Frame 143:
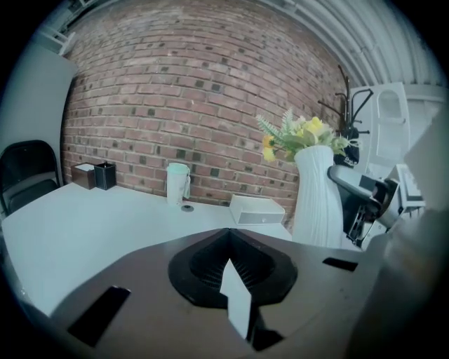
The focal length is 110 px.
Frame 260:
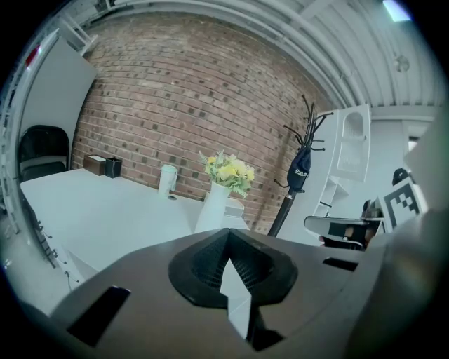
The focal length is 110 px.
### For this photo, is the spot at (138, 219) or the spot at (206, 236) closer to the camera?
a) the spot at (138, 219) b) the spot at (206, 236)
b

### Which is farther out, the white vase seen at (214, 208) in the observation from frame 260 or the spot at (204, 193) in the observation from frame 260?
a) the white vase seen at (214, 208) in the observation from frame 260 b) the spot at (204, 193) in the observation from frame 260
b

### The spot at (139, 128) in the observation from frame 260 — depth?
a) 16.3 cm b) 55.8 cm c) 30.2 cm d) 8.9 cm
b

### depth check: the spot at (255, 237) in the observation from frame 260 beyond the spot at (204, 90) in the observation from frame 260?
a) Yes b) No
b

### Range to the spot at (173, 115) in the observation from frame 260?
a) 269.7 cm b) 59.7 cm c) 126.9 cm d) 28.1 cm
b

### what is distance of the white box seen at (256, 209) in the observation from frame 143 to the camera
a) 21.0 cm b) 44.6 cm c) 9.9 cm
b

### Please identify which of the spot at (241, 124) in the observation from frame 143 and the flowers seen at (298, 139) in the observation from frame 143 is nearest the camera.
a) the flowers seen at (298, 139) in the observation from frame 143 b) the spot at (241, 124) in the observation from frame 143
a

